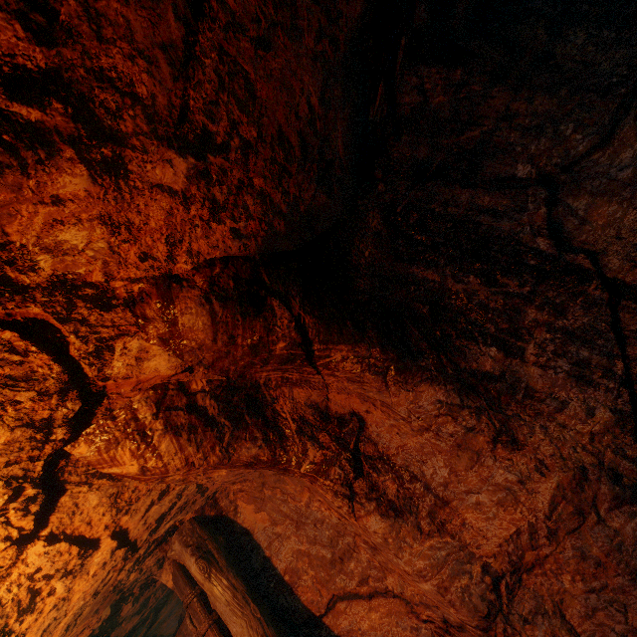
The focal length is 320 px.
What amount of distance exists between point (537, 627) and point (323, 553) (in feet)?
5.48

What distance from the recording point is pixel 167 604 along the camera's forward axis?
389 cm

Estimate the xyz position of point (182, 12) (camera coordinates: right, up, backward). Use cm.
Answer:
(-51, 115, -120)

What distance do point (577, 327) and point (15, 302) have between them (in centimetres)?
307

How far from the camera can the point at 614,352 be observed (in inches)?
81.0

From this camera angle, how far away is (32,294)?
4.20ft

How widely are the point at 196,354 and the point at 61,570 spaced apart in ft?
5.96

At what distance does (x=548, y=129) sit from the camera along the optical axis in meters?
2.09

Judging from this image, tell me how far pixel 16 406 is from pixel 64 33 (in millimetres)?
1468

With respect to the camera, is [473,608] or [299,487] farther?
[299,487]

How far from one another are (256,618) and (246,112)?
12.3 ft

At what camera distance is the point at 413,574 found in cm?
232

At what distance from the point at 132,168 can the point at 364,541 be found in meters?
3.08

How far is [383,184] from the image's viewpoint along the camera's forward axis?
2.48 metres

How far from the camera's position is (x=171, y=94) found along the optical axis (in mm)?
1291

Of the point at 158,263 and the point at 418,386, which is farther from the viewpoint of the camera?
the point at 418,386

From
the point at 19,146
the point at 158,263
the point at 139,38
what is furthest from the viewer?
the point at 158,263

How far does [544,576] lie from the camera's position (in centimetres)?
207

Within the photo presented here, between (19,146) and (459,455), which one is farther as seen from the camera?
(459,455)

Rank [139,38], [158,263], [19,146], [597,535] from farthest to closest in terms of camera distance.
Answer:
1. [597,535]
2. [158,263]
3. [139,38]
4. [19,146]

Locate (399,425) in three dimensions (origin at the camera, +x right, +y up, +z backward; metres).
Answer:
(0.64, -0.84, -2.51)

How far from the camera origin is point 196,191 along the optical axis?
152 cm

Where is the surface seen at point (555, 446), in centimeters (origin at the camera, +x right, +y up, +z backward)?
(157, -84, -210)
